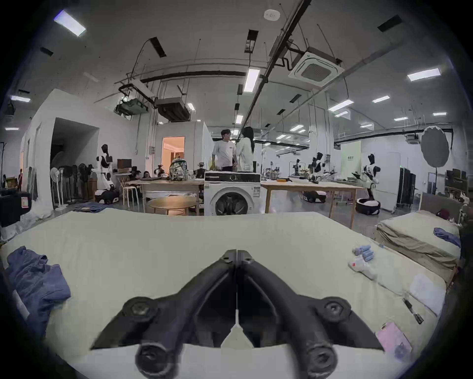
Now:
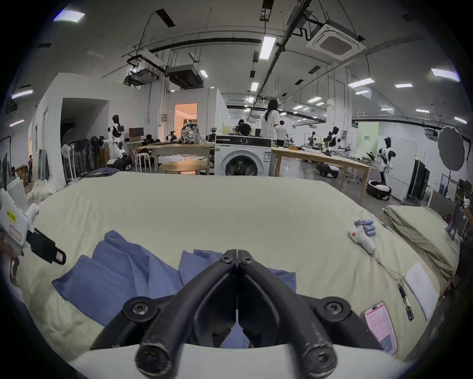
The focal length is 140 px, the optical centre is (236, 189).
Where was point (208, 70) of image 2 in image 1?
[195, 103]
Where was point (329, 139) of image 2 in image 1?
[313, 165]
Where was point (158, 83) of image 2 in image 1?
[147, 114]
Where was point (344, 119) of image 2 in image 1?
[326, 143]
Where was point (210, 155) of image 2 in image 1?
[199, 191]
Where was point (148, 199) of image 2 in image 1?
[140, 245]
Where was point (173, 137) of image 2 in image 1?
[161, 171]
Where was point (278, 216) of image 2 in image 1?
[277, 258]
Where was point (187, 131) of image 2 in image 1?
[175, 167]
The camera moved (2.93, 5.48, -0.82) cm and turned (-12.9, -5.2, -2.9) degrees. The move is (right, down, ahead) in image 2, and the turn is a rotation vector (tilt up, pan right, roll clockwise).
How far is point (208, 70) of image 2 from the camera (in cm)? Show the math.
Same point in image 1: (195, 103)
Lens distortion: too large to triangulate
Depth ≈ 639.7 cm
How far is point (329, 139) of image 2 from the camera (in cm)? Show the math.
Same point in image 1: (313, 165)
Lens distortion: too large to triangulate
Depth ≈ 352.6 cm
